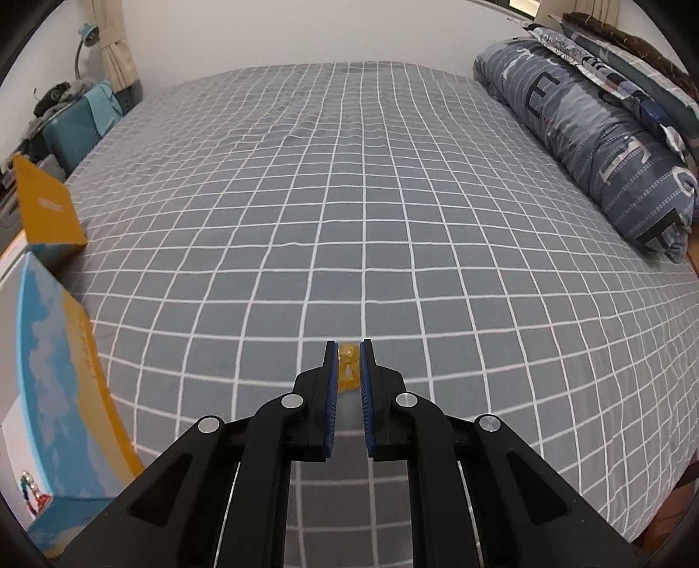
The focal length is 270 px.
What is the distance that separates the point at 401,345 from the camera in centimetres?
20.8

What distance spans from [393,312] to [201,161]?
1.444 ft

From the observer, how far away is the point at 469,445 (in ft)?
0.207

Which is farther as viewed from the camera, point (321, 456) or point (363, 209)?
point (363, 209)

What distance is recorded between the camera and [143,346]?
19.4cm

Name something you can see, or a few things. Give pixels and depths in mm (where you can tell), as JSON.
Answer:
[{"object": "grey white-checked bedsheet", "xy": [349, 196], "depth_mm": 331}, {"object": "translucent yellow beaded bracelet", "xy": [348, 365]}, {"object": "open blue-and-orange cardboard box", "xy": [57, 372]}]

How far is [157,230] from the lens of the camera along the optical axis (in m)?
0.290

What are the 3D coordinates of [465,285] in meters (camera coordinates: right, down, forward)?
(0.116, -0.002, 0.246)

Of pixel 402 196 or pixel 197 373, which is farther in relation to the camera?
pixel 402 196

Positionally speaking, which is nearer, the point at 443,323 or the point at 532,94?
the point at 443,323

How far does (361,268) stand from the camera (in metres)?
0.256

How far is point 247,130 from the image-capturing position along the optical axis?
0.479 meters

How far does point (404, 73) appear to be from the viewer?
2.210 ft

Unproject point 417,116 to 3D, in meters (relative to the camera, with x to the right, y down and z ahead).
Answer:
(0.172, -0.417, 0.543)

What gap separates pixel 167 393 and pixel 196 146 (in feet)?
1.672

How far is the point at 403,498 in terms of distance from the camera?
14.0 cm

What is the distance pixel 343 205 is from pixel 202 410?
0.880 ft

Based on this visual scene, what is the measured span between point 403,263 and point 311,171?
0.213 meters
